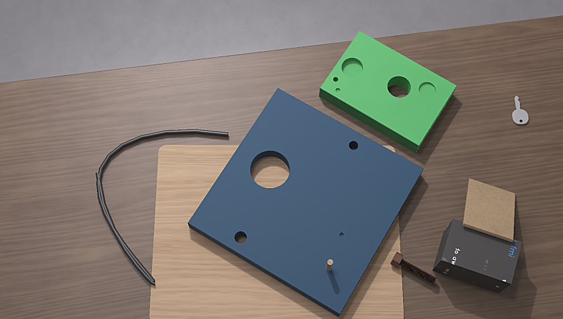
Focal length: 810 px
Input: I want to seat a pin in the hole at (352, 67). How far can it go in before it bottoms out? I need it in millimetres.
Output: 9
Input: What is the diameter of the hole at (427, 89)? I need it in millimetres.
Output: 22
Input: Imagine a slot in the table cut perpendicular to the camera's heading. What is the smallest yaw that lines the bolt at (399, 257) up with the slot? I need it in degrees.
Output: 30
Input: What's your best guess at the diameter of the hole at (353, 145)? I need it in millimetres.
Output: 12
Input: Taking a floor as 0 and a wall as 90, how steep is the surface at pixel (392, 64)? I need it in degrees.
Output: 0
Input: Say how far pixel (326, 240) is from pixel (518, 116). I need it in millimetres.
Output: 309
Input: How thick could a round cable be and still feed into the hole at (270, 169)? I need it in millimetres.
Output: 50
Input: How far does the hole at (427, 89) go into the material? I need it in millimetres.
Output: 4
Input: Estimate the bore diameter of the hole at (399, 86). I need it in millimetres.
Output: 31
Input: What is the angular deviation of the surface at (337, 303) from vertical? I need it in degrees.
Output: 90
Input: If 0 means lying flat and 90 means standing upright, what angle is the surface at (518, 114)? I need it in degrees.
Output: 0
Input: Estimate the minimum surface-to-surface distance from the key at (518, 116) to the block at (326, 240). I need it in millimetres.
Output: 145
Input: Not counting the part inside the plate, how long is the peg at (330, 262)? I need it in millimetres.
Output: 34
